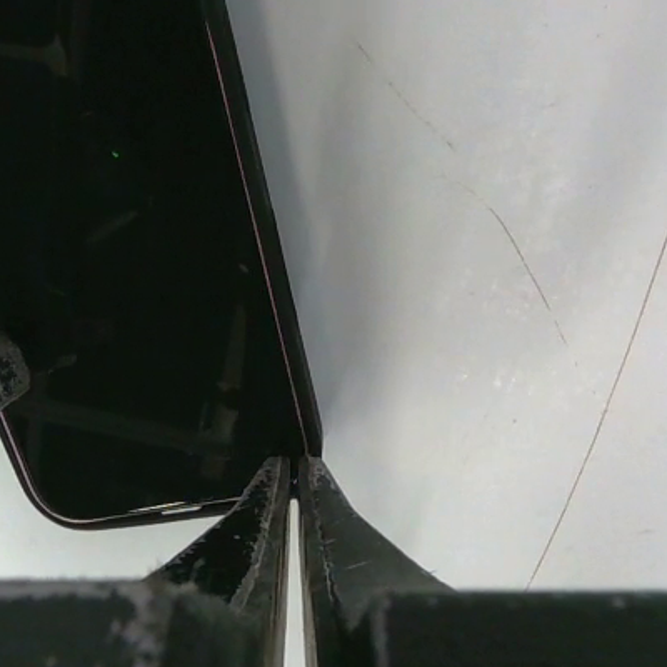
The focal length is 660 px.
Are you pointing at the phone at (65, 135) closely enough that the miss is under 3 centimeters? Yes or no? no
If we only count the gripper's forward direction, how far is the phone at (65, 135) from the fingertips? roughly 0.042 meters
